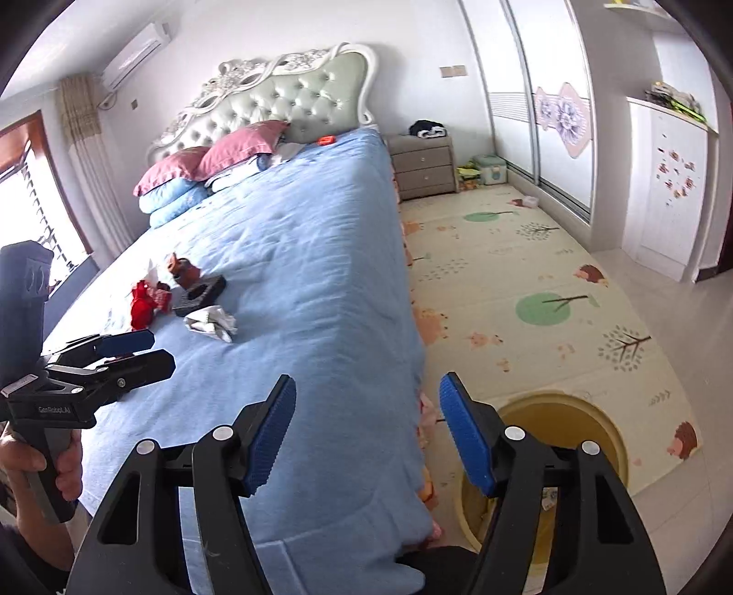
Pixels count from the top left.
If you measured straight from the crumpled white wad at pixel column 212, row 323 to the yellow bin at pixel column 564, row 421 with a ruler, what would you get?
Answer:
I get 21.6 inches.
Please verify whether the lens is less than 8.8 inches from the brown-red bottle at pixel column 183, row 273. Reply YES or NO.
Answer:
NO
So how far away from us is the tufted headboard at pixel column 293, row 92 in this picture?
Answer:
Around 59.5 inches.
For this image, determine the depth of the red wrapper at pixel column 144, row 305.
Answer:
13.8 inches or so.
